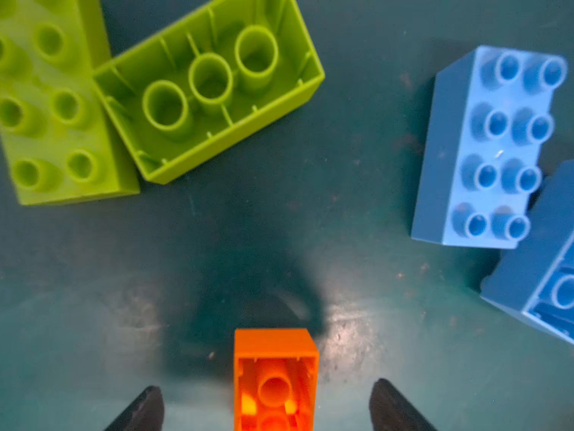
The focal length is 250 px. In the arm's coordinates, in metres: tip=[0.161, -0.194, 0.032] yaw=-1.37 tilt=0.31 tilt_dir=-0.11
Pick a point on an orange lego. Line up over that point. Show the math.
Orange lego: pixel (275, 355)
Going straight down, the gripper lands at: (259, 382)
Error right in the picture ≈ 0.006 m
Error up in the picture ≈ 0.010 m
Picture right, in the arm's axes = (cos(yaw), sin(yaw)) = (cos(-1.37), sin(-1.37)) = (0.199, -0.980)
Picture up, in the arm's axes = (-sin(yaw), cos(yaw)) = (0.980, 0.199)
Move = error right * picture right + error up * picture up = 0.006 * (0.199, -0.980) + 0.010 * (0.980, 0.199) = (0.011, -0.004) m
New position = tip + move = (0.161, -0.194) + (0.011, -0.004) = (0.172, -0.198) m
Length of the move = sqrt(0.011^2 + (-0.004)^2) = 0.012 m
Lined up before the move (within 0.02 m)? 0.012 < 0.02, so yes
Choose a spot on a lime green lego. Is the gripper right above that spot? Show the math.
Lime green lego: pixel (210, 103)
Going straight down, the gripper lands at: (259, 382)
Error right in the picture ≈ -0.016 m
Error up in the picture ≈ 0.093 m
Picture right, in the arm's axes = (cos(yaw), sin(yaw)) = (cos(-1.37), sin(-1.37)) = (0.199, -0.980)
Picture up, in the arm's axes = (-sin(yaw), cos(yaw)) = (0.980, 0.199)
Move = error right * picture right + error up * picture up = -0.016 * (0.199, -0.980) + 0.093 * (0.980, 0.199) = (0.088, 0.034) m
New position = tip + move = (0.161, -0.194) + (0.088, 0.034) = (0.249, -0.160) m
Length of the move = sqrt(0.088^2 + 0.034^2) = 0.094 m
Lined up (within 0.02 m)? 0.094 >= 0.02, so no
